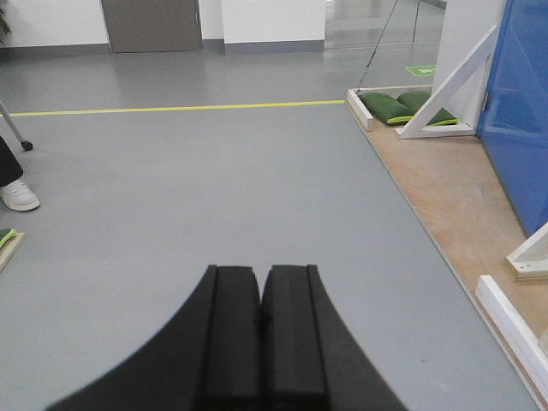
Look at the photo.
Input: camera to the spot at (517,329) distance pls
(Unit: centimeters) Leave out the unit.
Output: 106
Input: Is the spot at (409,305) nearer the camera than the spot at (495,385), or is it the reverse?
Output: spot at (495,385)
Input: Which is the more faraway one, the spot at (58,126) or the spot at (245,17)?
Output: spot at (245,17)
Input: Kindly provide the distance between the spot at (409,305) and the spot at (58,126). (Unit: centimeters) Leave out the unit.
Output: 230
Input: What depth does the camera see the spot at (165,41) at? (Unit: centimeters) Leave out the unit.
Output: 421
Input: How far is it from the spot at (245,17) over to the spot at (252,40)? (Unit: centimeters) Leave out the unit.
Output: 21
